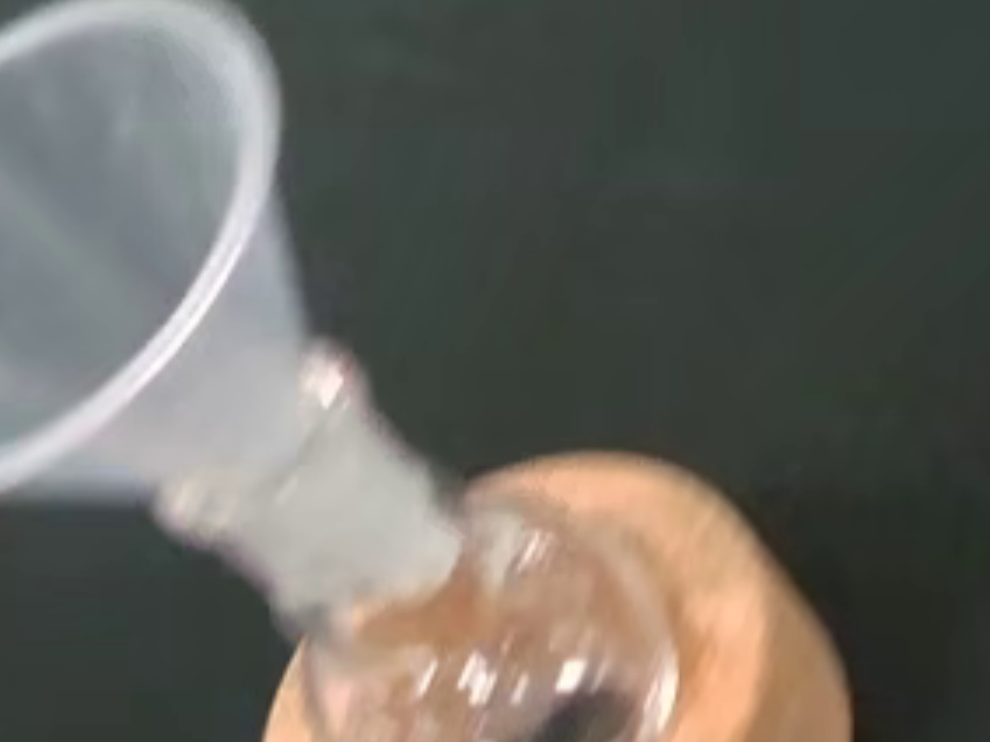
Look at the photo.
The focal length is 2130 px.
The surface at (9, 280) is 5 inches above the table.
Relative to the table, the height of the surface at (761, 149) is 0 inches.
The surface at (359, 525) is 3 inches above the table.
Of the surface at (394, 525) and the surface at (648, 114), the surface at (648, 114) is lower.
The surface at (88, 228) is 5 inches above the table.
